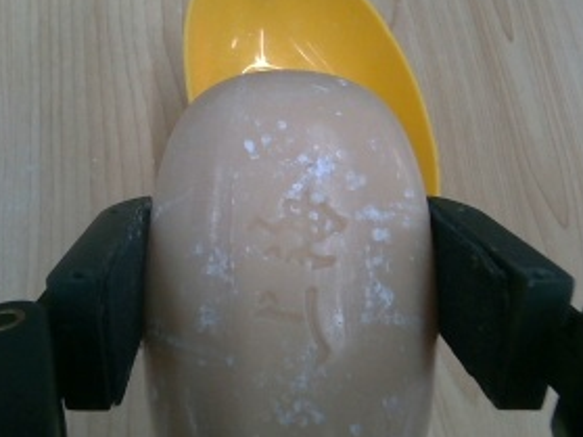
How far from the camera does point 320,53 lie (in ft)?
0.55

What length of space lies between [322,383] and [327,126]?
1.59 inches

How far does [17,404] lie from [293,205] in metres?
0.04

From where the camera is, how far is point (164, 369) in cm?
7.1

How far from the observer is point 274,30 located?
16.6 cm

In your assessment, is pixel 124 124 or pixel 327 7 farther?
pixel 124 124

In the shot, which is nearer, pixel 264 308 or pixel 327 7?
pixel 264 308

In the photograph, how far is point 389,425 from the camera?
0.07 meters

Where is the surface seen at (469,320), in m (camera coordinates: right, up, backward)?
(0.028, -0.017, -0.077)

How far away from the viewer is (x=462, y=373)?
0.19 metres

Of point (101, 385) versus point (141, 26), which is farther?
point (141, 26)

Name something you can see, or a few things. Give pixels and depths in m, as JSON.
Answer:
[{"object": "bowl", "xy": [299, 19], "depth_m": 0.166}, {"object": "soap", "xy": [295, 270], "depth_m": 0.069}]

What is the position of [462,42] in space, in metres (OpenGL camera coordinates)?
(0.086, 0.089, -0.234)

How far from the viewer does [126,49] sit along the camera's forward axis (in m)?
0.20

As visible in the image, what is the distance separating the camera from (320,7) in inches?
6.44

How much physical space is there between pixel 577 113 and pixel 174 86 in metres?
0.20

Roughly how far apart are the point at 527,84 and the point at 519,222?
7.3cm

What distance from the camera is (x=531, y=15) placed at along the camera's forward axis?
0.25m
